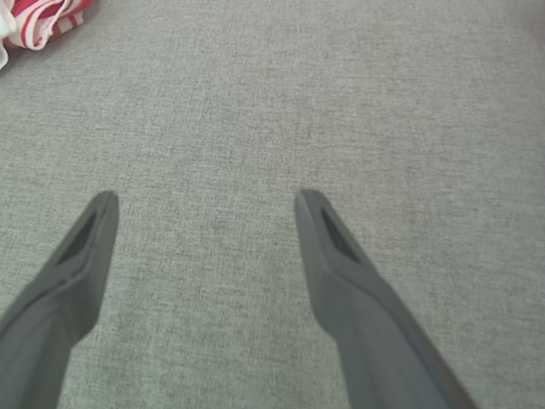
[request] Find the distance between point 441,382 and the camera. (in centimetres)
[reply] approximately 7cm
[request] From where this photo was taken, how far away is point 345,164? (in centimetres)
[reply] approximately 19cm
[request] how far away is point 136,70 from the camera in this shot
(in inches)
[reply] approximately 9in
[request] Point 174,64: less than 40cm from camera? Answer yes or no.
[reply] yes
